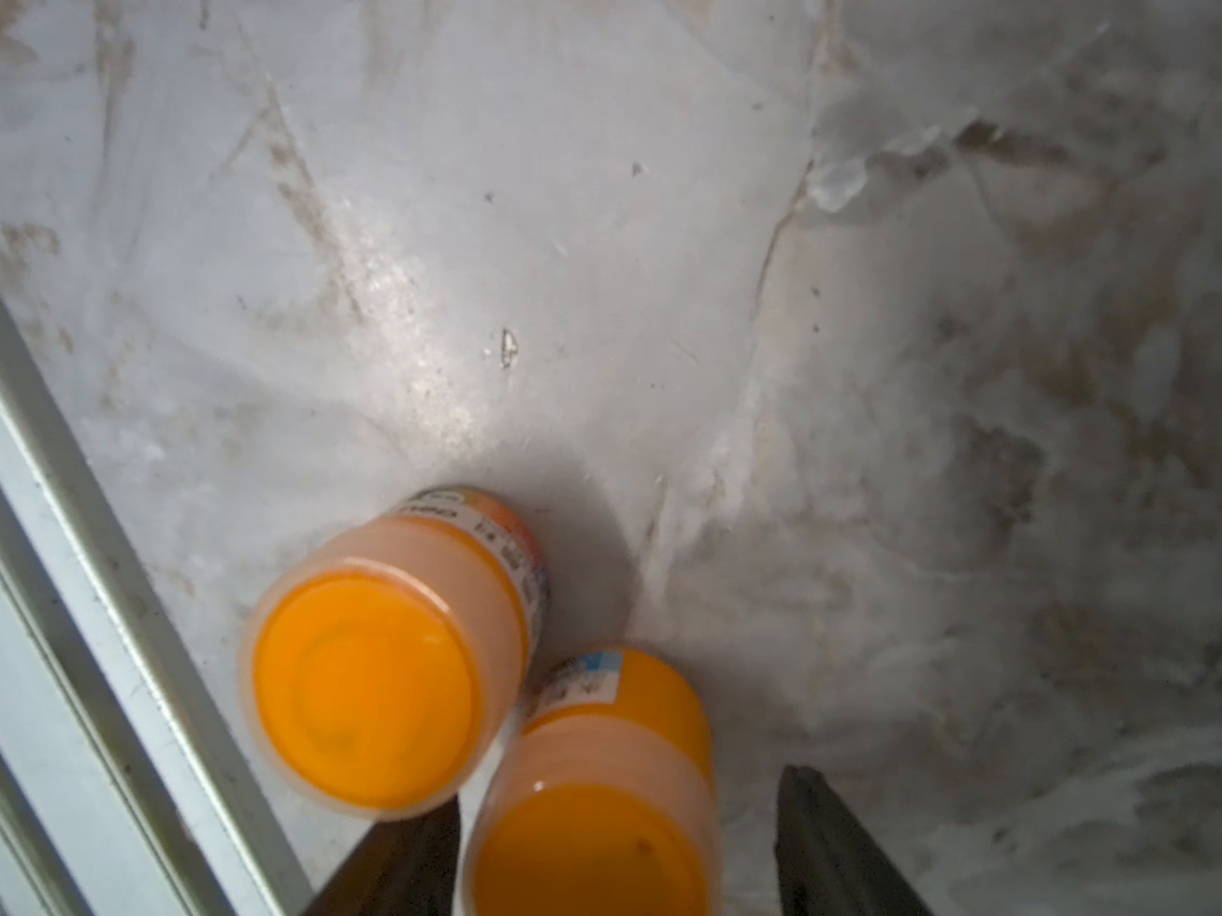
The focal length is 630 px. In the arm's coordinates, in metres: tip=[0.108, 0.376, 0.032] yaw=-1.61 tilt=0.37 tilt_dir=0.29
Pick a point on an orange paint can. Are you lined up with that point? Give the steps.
Orange paint can: at (592, 876)
Spot straight below the gripper: (622, 801)
Error right in the picture ≈ -0.001 m
Error up in the picture ≈ 0.003 m
Picture right, in the arm's axes = (cos(yaw), sin(yaw)) = (cos(-1.61), sin(-1.61)) = (-0.039, -0.999)
Picture up, in the arm's axes = (-sin(yaw), cos(yaw)) = (0.999, -0.039)
Move = error right × picture right + error up × picture up = -0.001 × (-0.039, -0.999) + 0.003 × (0.999, -0.039) = (0.003, 0.001) m
New position = tip + move = (0.108, 0.376) + (0.003, 0.001) = (0.111, 0.377) m
Distance to move = √(0.003² + 0.001²) = 0.003 m
Lined up (within 0.02 m)? 0.003 < 0.02, so yes
